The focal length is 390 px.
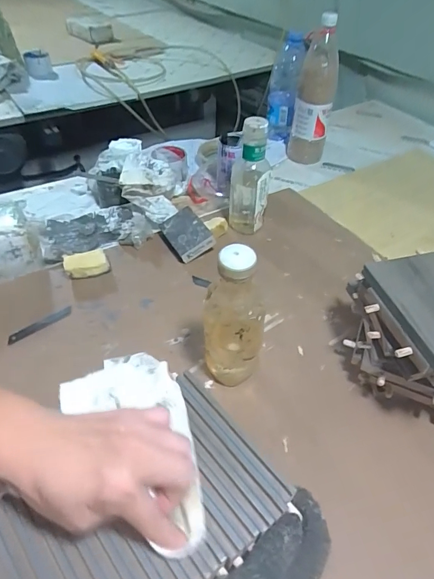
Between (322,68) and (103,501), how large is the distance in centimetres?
92.3

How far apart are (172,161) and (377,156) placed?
54.6 cm

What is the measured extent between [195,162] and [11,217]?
473 millimetres

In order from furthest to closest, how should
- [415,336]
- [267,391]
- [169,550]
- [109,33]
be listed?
[109,33] > [267,391] > [415,336] > [169,550]

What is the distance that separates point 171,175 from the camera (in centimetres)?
81.9

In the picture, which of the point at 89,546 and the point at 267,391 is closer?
the point at 89,546

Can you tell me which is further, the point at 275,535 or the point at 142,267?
the point at 142,267

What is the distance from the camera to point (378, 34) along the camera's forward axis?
1.154 metres

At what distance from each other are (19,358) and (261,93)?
1.462 m

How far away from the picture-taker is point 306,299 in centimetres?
63.8

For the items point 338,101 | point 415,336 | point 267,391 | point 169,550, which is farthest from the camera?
point 338,101

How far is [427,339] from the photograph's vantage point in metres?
0.398

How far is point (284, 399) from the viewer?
515 mm

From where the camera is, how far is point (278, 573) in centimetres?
29.0

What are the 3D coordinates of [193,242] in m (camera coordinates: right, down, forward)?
(-0.041, -0.081, 0.685)

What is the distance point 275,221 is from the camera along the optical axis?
764mm

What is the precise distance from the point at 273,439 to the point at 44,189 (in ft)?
2.388

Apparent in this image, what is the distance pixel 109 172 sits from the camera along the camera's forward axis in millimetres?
817

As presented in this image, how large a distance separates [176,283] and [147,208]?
0.197 m

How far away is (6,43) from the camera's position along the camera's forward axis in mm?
1238

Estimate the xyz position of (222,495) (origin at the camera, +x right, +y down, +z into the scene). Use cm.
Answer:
(0.4, 17.3, 32.6)

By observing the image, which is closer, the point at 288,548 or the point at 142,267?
the point at 288,548

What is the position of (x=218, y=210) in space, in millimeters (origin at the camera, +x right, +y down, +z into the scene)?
(3, -165, 819)
